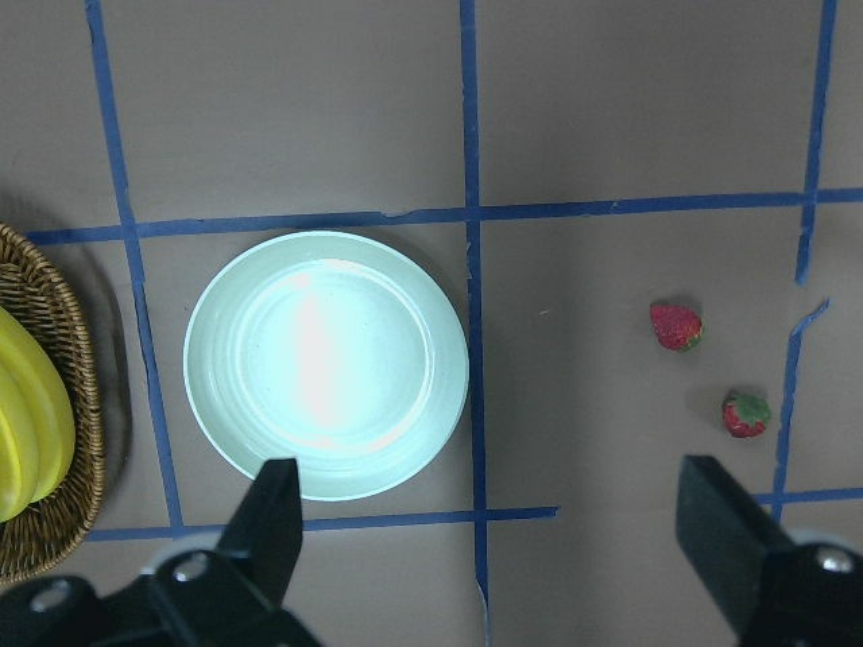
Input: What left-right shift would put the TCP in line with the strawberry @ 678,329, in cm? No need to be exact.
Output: Right 15cm.
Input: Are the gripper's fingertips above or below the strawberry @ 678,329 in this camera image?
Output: Below.
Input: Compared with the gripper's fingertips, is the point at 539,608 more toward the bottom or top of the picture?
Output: Bottom.
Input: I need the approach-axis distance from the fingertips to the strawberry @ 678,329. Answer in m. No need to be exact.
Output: Approx. 0.28m.
